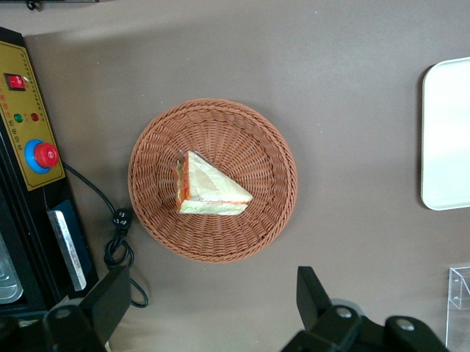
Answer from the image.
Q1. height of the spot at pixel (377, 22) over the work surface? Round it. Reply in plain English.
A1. Relative to the work surface, the height of the spot at pixel (377, 22) is 0cm.

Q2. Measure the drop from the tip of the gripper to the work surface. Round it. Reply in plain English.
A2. The tool tip's height over the work surface is 38cm.

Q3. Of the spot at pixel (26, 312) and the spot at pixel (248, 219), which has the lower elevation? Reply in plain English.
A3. Of the spot at pixel (26, 312) and the spot at pixel (248, 219), the spot at pixel (248, 219) is lower.

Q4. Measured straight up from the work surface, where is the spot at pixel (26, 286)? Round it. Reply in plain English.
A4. Relative to the work surface, the height of the spot at pixel (26, 286) is 15cm.

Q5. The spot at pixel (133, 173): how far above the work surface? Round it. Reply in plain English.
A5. Relative to the work surface, the height of the spot at pixel (133, 173) is 6cm.

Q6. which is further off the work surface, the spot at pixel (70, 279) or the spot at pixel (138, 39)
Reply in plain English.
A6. Of the spot at pixel (70, 279) and the spot at pixel (138, 39), the spot at pixel (70, 279) is higher.

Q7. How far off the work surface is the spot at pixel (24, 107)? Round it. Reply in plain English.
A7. The spot at pixel (24, 107) is 6cm above the work surface.

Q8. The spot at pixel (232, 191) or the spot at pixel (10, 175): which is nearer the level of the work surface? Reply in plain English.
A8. The one that's lower is the spot at pixel (232, 191).

